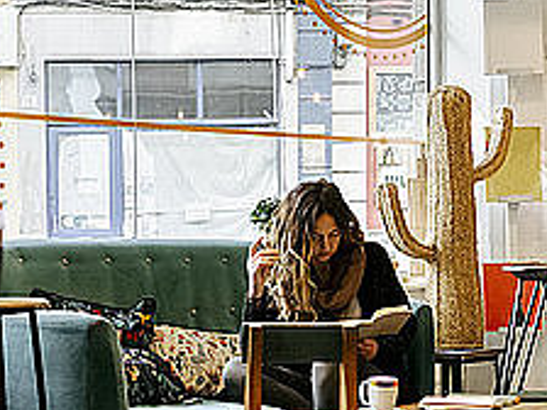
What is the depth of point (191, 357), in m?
5.508
